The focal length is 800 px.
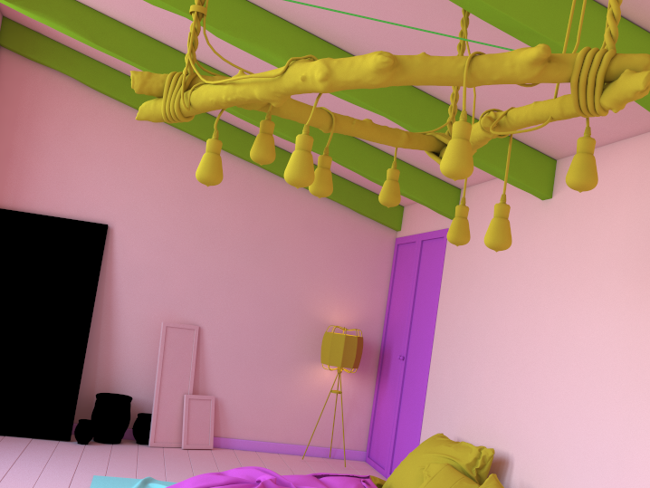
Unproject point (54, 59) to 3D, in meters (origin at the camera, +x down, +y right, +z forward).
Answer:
(-1.90, -2.77, 8.45)

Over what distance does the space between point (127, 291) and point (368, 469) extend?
321 cm

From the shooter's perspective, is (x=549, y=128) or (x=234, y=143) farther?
(x=234, y=143)

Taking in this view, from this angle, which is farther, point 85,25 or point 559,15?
point 85,25

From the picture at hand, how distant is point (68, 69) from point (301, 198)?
2776 mm

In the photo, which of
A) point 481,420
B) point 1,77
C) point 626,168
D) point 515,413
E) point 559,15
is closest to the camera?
point 559,15

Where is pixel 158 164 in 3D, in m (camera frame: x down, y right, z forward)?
(-0.85, -1.78, 8.75)

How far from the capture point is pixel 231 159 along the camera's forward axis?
892 centimetres

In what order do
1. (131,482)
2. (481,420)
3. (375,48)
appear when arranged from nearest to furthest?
(375,48) < (481,420) < (131,482)

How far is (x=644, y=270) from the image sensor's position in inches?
175

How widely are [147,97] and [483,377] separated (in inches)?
185

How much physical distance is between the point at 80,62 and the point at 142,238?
192 centimetres

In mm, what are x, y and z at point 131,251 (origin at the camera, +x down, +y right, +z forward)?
(79, -2049, 8643)

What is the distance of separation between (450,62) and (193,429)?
677 cm

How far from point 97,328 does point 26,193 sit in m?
1.56

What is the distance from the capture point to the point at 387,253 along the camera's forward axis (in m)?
9.24

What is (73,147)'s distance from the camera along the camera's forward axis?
8574 mm

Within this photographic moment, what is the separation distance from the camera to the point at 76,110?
860 centimetres

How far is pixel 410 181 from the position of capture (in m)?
7.38

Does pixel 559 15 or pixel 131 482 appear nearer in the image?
pixel 559 15

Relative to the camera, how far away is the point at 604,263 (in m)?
4.87

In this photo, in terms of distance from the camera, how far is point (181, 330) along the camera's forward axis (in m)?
8.62

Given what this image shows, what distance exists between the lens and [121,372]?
337 inches
